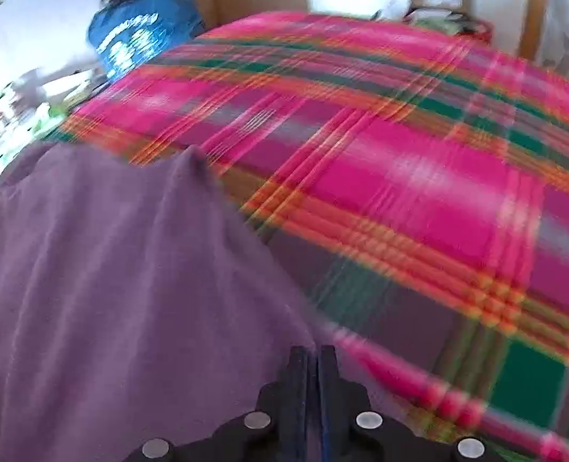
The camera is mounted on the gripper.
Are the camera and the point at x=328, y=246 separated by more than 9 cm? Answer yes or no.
yes
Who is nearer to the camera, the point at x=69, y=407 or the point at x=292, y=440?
the point at x=292, y=440
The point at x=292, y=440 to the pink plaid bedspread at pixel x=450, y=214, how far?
15.6 cm
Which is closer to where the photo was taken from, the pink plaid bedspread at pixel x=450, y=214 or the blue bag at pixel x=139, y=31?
the pink plaid bedspread
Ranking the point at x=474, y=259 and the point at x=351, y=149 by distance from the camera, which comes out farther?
the point at x=351, y=149
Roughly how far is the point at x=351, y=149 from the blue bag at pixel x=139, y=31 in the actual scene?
76.5 cm
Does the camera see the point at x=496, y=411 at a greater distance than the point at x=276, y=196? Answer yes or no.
no
